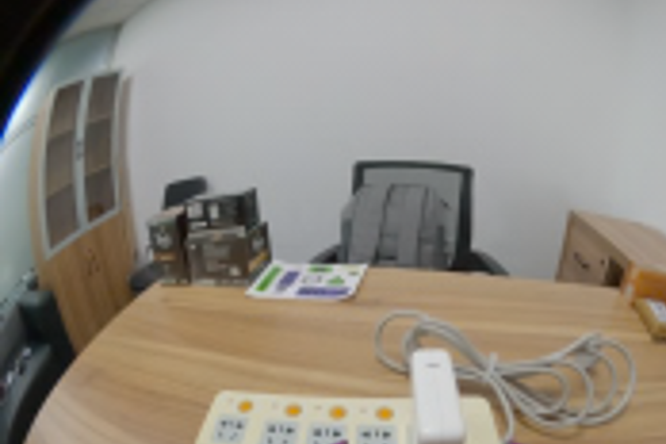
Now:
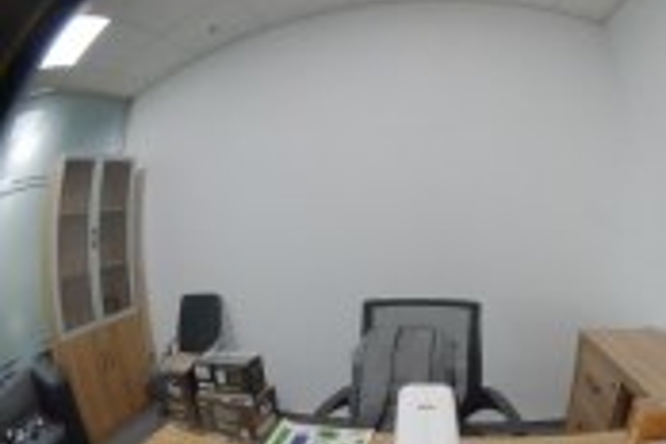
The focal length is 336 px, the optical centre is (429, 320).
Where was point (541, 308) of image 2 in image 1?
[532, 188]
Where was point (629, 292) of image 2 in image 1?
[621, 188]
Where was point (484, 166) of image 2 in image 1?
[483, 50]
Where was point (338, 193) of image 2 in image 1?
[331, 69]
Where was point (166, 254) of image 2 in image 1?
[151, 149]
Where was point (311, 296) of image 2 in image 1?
[299, 168]
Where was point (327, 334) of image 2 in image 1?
[313, 206]
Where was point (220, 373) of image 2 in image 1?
[213, 208]
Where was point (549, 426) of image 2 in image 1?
hidden
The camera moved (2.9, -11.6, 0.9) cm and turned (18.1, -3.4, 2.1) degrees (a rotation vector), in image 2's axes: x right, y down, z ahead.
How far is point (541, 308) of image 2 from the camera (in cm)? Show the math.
Same point in image 1: (532, 188)
Lens distortion: too large to triangulate
Estimated depth ≈ 165.2 cm
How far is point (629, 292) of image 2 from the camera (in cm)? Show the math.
Same point in image 1: (621, 188)
Lens distortion: too large to triangulate
Estimated depth ≈ 158.4 cm
